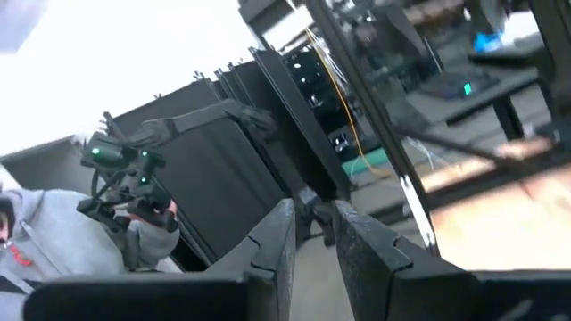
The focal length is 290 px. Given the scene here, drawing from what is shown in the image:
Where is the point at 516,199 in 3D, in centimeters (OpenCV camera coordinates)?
(44.8, 7.8, 56.9)

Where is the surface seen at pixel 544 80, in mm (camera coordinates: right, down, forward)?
(814, -255, 917)

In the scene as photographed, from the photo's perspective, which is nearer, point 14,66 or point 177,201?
point 177,201

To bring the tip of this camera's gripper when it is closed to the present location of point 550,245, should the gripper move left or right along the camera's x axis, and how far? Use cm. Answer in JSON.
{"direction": "right", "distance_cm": 39.3}

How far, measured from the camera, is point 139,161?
1.907ft

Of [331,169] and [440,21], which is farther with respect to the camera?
[331,169]

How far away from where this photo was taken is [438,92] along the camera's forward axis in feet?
3.999

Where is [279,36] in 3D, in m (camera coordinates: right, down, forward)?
(-0.134, -1.481, 3.434)

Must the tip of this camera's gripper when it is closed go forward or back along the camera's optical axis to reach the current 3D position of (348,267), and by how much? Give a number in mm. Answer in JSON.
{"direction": "back", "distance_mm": 22}

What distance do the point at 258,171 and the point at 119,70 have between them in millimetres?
1769

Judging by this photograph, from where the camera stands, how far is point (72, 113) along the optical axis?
301.6cm

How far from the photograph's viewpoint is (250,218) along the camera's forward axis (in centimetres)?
241.1

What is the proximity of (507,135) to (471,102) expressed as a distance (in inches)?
27.99

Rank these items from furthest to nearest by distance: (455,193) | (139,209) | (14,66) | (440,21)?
(14,66) → (455,193) → (139,209) → (440,21)

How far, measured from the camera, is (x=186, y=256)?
2.422 m

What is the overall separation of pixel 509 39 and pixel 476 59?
17.9 cm

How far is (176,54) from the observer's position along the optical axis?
2.858m

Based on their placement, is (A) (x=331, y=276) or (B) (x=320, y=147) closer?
(A) (x=331, y=276)

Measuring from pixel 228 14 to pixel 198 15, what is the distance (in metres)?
0.385

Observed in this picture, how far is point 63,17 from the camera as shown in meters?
2.753

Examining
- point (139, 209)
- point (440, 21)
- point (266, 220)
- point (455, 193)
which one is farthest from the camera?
point (455, 193)

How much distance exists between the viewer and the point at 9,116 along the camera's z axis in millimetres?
2804

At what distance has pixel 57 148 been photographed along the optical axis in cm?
307.9

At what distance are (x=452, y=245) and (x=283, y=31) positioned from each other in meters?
3.342

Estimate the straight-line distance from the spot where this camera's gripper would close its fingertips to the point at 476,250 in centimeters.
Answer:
53.6

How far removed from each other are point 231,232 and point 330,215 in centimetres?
167.8

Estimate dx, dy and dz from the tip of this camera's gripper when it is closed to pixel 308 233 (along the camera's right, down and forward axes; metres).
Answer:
(0.156, 0.681, 2.664)
